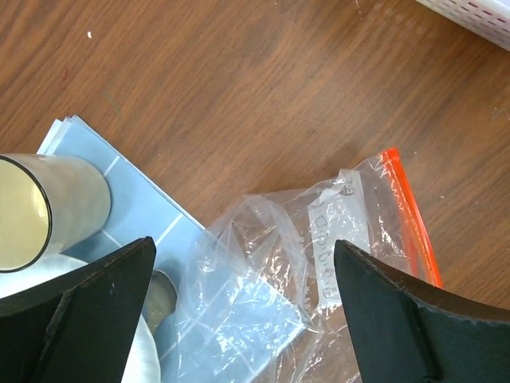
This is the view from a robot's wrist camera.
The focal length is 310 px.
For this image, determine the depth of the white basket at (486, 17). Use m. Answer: I'd estimate 0.207 metres.
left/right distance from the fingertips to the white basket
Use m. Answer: My estimate is 0.162 metres to the right.
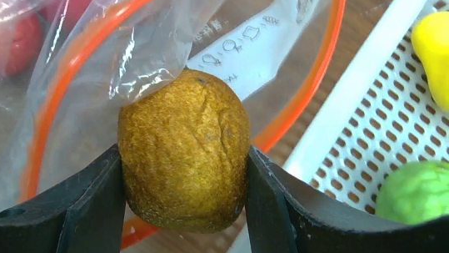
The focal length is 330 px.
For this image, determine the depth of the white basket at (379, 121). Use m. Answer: I'd estimate 0.253 metres.
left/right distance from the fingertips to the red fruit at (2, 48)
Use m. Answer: My estimate is 0.112 metres to the left.
